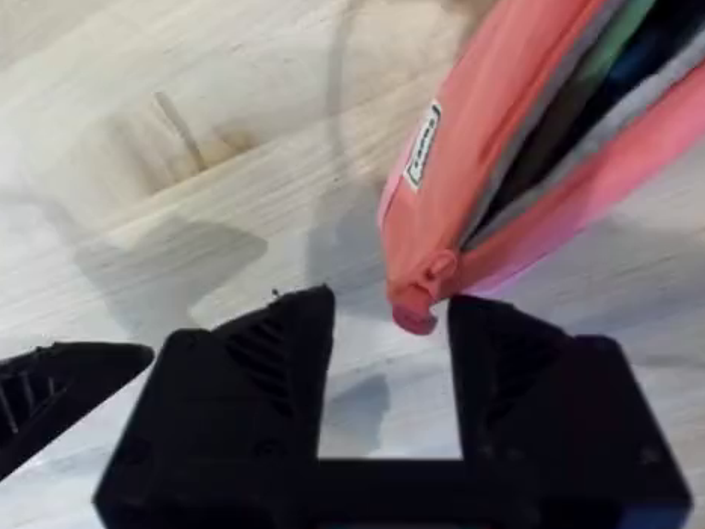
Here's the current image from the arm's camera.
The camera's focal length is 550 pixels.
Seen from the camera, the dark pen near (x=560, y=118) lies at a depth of 17.7 cm.
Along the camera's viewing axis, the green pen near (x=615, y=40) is 16.8 cm out.
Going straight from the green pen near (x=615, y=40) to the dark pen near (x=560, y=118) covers 2.8 cm.
